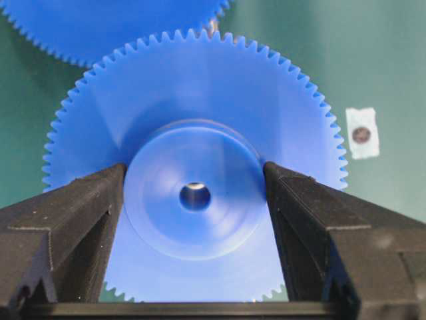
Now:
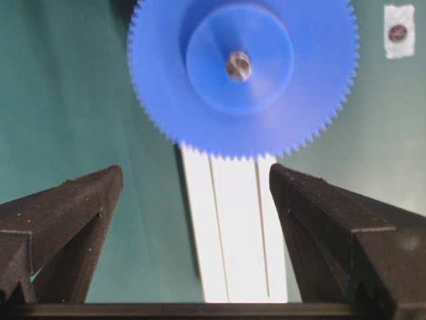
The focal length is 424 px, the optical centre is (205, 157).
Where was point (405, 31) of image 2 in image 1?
[368, 132]
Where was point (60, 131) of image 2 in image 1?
hidden
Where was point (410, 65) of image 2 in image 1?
[377, 165]
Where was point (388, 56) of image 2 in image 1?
[354, 157]
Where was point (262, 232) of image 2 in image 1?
out of view
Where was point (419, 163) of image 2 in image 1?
hidden
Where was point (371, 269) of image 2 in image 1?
on the gripper
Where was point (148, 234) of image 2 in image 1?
out of view
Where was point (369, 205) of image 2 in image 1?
on the gripper
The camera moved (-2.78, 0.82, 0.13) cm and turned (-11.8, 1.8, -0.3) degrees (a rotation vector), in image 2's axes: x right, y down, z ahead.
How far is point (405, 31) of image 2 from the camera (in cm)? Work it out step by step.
Same point in image 1: (368, 132)
Lens distortion: small
Without the rotation = (368, 132) rotated by (11.8, -1.8, 0.3) degrees = (358, 44)
Parallax in x = 358 - 405 = -47 px
Pixels from centre = 358 - 205 = 153 px
Depth = (focal length * move right - pixels from centre * move ahead) / parallax = (424 * (-2.78) - 153 * 0.13) / (-47) = (-1178.72 - 19.89) / (-47) = -1198.61 / (-47) = 25.5 cm
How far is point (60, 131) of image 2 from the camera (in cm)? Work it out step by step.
Same point in image 1: hidden, so can't triangulate
Depth: about 29.5 cm
